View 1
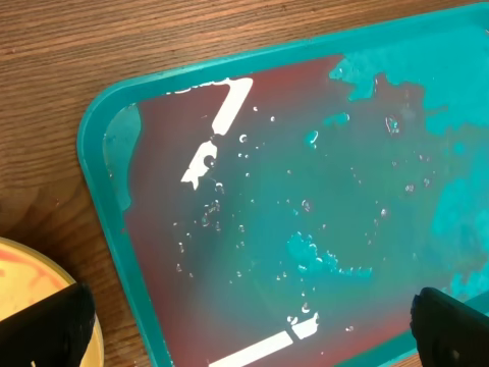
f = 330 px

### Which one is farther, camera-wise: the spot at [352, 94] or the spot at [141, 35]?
The spot at [352, 94], it's more distant.

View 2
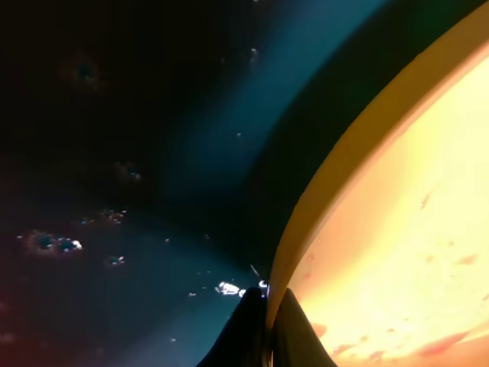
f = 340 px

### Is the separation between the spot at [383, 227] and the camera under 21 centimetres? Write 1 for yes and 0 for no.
1

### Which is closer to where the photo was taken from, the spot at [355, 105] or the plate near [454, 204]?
The spot at [355, 105], it seems.

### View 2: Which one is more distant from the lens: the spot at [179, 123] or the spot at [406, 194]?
Farther: the spot at [406, 194]

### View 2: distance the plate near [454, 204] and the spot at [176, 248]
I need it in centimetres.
About 8.3 centimetres apart.

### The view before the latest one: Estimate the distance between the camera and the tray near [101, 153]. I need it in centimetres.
Roughly 24.5 centimetres.

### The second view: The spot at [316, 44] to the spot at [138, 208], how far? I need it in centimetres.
Just about 5.4 centimetres.

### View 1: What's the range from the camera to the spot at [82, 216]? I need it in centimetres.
Somewhere near 25.0 centimetres.

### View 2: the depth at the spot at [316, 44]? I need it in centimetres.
Roughly 6.5 centimetres.

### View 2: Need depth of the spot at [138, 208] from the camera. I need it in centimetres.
Looks like 8.2 centimetres.

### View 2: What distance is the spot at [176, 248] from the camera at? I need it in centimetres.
Estimated at 9.2 centimetres.

